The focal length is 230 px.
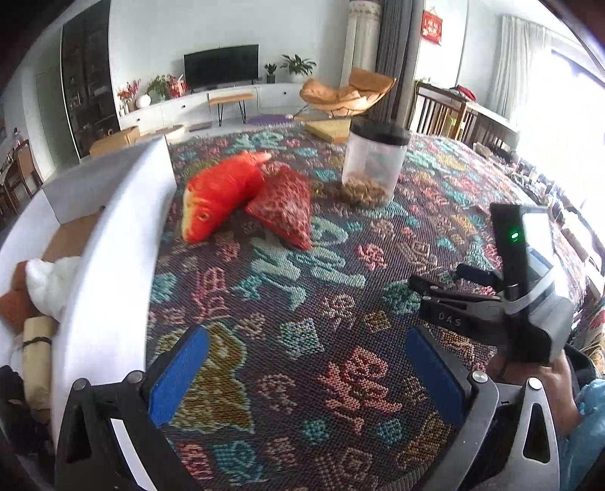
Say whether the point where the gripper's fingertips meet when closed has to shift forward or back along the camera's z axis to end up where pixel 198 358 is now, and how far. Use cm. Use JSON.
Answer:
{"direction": "back", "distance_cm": 3.7}

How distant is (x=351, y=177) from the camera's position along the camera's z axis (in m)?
0.31

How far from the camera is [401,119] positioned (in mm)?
2172

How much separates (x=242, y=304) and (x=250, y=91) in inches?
109.65

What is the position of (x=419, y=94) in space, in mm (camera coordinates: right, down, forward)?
(1230, -1789, 1822)

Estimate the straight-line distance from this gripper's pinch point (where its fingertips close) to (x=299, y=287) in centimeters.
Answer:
10.4

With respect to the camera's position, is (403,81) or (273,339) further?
(403,81)

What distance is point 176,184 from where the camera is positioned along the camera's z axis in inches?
13.94

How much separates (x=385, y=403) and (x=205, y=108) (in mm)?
2938

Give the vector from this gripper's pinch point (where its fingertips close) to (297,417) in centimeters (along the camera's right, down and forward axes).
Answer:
(-0.6, 8.7, 2.1)

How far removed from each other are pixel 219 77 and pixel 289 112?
0.98m

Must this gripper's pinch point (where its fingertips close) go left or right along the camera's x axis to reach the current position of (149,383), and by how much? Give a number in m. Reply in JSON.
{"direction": "left", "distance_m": 0.054}

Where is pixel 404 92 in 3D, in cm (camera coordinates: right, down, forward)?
(110.9, -187.7, 193.3)

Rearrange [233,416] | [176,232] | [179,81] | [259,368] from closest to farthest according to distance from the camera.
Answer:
[233,416] < [259,368] < [176,232] < [179,81]

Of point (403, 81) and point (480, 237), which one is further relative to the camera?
point (403, 81)

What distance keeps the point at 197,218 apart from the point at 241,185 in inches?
3.18

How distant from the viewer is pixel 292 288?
0.23m

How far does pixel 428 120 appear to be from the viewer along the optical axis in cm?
191.7

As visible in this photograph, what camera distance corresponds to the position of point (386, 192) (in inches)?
12.29

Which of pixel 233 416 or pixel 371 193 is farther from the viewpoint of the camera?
pixel 371 193

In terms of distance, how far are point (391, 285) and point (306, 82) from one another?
234.5cm

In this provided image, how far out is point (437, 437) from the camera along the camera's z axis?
0.13 metres

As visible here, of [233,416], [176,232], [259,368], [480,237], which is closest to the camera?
[233,416]

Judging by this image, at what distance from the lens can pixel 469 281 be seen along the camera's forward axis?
24.9 centimetres

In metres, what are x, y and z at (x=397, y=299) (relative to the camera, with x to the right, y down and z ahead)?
(0.097, 0.041, 0.229)

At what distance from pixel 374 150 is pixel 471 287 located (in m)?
0.21

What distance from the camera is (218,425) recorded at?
0.14 metres
